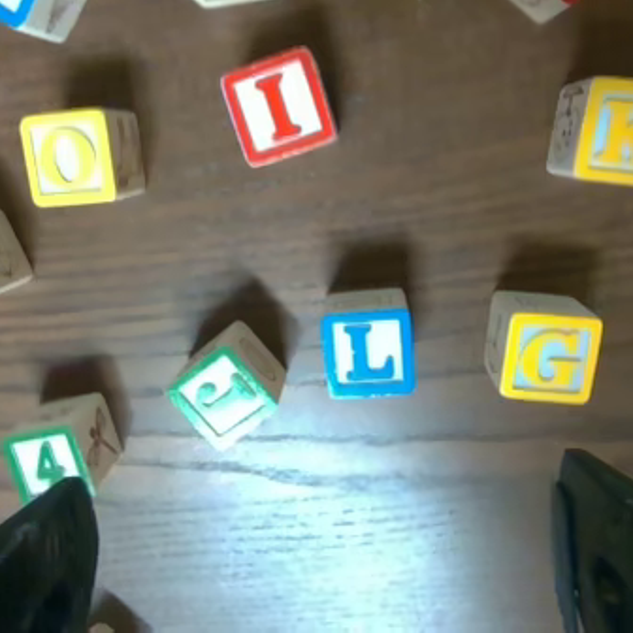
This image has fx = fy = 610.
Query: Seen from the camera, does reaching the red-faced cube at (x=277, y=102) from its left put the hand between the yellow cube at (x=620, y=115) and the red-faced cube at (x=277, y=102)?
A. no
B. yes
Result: A
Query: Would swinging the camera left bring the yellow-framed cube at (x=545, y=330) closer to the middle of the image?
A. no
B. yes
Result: A
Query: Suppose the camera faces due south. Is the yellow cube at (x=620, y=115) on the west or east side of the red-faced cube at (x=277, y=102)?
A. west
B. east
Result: A
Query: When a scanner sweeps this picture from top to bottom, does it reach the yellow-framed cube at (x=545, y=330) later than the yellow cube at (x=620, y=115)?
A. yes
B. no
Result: A
